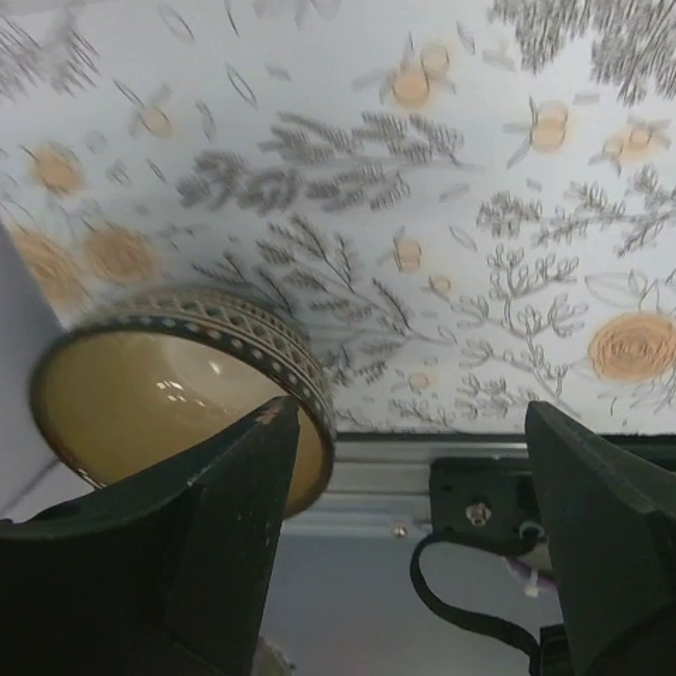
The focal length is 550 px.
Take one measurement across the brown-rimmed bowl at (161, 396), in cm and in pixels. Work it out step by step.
Real size ≈ 10.4 cm
Edges: (34, 368), (333, 419)
Apparent size = sqrt((333 - 34)^2 + (419 - 368)^2) = 303 px
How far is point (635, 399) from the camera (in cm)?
25.7
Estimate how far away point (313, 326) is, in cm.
24.3
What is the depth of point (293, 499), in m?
0.22
